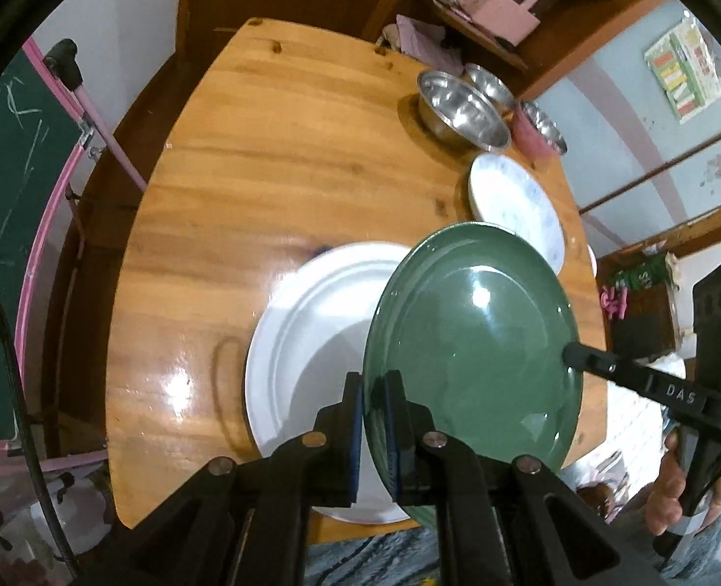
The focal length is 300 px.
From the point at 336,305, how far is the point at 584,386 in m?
0.393

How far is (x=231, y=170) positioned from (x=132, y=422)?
22.1 centimetres

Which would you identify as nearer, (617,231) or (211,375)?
(211,375)

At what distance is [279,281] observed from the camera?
0.229m

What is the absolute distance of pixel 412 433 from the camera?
7.6 cm

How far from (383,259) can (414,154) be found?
16.4cm

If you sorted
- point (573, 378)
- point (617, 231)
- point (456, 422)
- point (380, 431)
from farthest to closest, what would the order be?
point (617, 231), point (573, 378), point (456, 422), point (380, 431)

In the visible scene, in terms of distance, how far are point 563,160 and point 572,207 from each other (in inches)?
25.36

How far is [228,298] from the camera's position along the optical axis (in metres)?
0.210

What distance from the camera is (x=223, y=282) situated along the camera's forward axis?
0.212 metres

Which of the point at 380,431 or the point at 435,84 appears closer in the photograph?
the point at 380,431

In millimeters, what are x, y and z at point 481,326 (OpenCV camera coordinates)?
(68, 18, 159)

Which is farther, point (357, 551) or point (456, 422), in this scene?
point (357, 551)

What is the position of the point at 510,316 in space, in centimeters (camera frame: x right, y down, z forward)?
(9.2, 1.4, 17.0)

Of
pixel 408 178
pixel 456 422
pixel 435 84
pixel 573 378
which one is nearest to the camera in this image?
pixel 456 422

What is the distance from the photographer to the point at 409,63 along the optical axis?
15.81 inches

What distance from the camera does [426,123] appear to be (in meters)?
0.331

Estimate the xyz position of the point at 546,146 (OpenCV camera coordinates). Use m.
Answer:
(0.306, -0.249, 0.392)

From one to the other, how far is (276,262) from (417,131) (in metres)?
0.253

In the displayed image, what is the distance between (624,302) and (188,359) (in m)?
2.460

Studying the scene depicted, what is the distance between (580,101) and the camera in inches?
23.63

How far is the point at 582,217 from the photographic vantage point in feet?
4.029

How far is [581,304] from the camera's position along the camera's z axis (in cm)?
39.0
